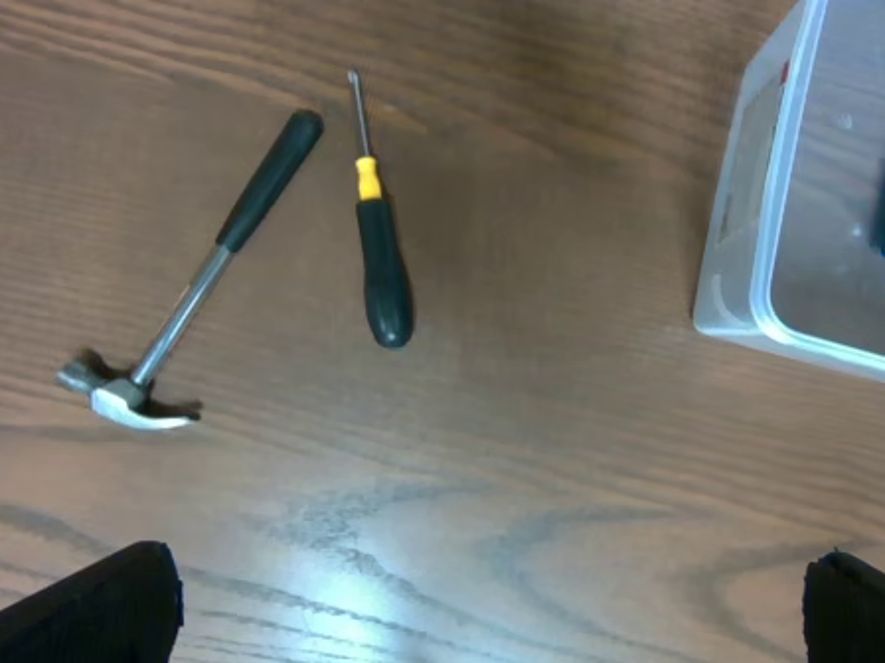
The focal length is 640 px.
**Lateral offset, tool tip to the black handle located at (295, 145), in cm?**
My estimate is 10.4cm left.

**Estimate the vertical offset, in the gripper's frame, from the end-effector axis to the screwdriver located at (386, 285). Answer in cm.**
The up/down offset of the screwdriver located at (386, 285) from the tool axis, in the gripper frame, is 3.9cm down.

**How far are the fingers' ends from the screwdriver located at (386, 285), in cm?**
About 24.8cm.

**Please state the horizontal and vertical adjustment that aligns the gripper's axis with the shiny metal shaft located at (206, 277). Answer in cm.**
It's 14.8cm left and 3.6cm down in the gripper's frame.

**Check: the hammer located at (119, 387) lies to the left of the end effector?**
yes

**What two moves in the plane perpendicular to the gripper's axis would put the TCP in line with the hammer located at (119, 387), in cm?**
The alignment correction needed for the hammer located at (119, 387) in the gripper's own frame is 18.6cm left and 8.1cm down.

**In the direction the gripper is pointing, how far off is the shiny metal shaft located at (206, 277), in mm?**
The shiny metal shaft located at (206, 277): 242mm.

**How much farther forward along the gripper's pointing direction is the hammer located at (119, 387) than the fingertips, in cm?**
Close to 20.5cm.

